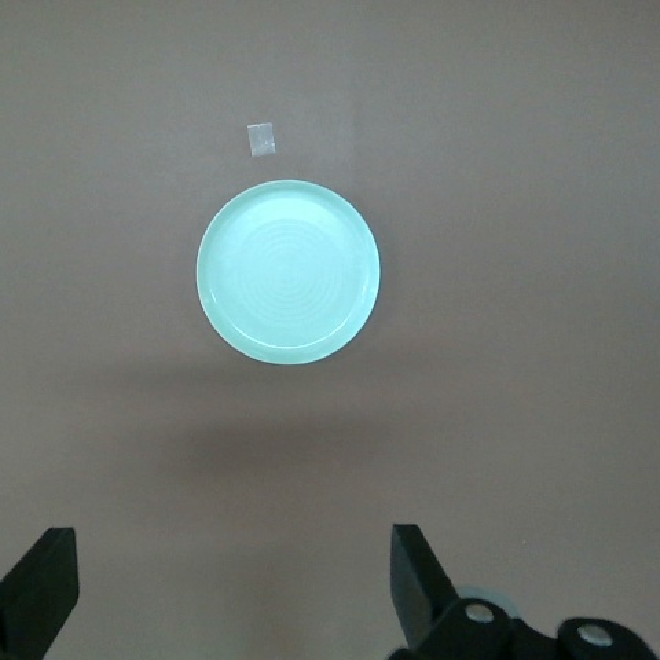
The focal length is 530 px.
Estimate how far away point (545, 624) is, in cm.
61.1
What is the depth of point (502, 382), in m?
0.564
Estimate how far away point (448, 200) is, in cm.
53.3
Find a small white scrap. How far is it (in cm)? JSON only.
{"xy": [261, 143], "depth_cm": 52.6}
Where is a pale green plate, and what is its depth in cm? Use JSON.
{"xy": [286, 260], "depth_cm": 54.4}
